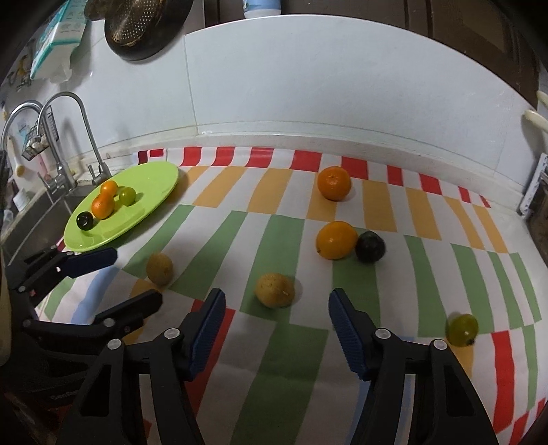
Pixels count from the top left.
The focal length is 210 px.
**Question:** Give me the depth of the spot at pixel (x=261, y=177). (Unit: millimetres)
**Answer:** Around 290 millimetres.

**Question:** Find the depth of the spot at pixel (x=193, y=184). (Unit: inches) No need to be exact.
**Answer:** Around 11 inches.

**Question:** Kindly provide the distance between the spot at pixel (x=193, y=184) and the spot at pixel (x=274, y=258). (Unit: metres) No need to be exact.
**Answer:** Around 0.19 metres.

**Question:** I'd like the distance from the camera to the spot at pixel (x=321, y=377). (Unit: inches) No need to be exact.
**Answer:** Around 4 inches.

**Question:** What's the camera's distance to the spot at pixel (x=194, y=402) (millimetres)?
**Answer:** Around 98 millimetres.

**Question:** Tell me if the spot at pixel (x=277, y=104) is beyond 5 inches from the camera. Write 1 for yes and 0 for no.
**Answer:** 1

